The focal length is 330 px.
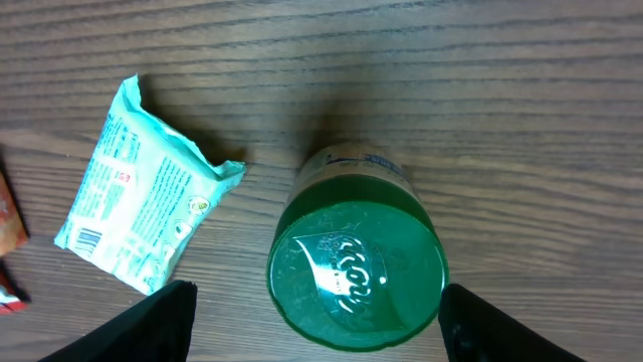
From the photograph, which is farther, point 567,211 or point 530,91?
point 567,211

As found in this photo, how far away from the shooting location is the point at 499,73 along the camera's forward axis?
166 mm

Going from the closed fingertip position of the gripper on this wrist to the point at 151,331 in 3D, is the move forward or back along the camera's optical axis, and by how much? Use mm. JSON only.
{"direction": "back", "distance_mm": 22}

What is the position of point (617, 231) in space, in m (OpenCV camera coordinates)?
(0.177, 0.031, 0.191)

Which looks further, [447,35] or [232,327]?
[232,327]

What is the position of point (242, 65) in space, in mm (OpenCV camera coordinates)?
(-41, -61, 173)

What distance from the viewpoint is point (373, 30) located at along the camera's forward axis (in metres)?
0.16

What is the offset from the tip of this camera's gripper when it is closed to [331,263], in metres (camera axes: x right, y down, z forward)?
(0.004, -0.007, 0.014)

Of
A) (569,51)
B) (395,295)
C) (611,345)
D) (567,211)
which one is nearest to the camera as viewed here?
(395,295)

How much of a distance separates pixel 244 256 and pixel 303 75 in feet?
0.40

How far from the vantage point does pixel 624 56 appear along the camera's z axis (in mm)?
159

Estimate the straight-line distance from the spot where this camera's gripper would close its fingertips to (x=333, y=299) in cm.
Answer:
1.9

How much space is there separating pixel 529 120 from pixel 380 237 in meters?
0.12

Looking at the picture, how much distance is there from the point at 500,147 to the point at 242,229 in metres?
0.16

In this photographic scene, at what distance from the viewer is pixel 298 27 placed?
0.17 meters

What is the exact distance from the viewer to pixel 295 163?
190 millimetres

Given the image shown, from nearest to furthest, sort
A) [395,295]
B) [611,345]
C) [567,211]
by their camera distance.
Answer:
[395,295] < [567,211] < [611,345]

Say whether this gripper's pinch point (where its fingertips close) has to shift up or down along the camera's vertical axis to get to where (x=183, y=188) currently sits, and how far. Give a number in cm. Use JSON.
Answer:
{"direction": "up", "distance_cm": 3.0}

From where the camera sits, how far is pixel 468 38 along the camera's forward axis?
0.16 m

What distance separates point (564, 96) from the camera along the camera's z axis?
167 millimetres

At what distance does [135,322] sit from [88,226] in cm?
15.8

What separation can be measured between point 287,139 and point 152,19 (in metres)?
0.09

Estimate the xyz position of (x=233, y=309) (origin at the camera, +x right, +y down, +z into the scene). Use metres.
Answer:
(-0.061, 0.092, 0.231)

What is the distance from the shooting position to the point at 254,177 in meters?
0.20

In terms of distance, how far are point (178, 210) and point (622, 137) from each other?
0.789ft

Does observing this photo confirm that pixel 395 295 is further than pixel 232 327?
No

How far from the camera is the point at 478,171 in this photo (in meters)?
0.18
